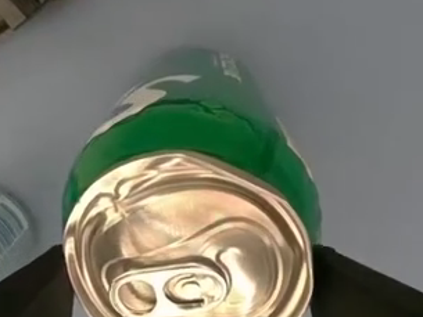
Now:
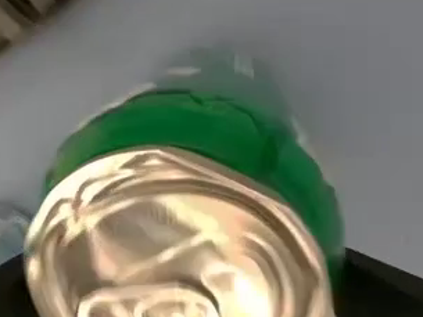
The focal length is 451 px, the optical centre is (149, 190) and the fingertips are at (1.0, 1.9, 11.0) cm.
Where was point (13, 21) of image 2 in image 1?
[16, 8]
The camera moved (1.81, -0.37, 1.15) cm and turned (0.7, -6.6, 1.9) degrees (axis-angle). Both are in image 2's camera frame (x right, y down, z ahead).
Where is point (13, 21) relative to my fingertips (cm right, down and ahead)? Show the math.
Same point in image 1: (16, 8)
Lens distortion: small
Corrected for the turn = (16, 8) rotated by (-0.7, 6.6, -1.9) degrees = (66, 23)
Parallax in x = 66 − 13 = 53 px
Pixels from centre = 66 − 149 = -83 px
Depth = (focal length × move right − pixels from centre × move ahead) / parallax = (451 × 1.81 − (-83) × 1.15) / 53 = (816.31 − (-95.45)) / 53 = 911.76 / 53 = 17.2 cm
Right of the camera = (x − centre x) × depth / focal length = (13 − 149) × 17.2 / 451 = -5.2 cm
Down from the camera = (y − centre y) × depth / focal length = (21 − 190) × 17.2 / 451 = -6.4 cm
Offset = (right, down, depth) − fingertips = (-5.2, -6.4, 17.2) − (1.0, 1.9, 11.0) = (-6.2, -8.3, 6.2) cm
Between the fingers? no
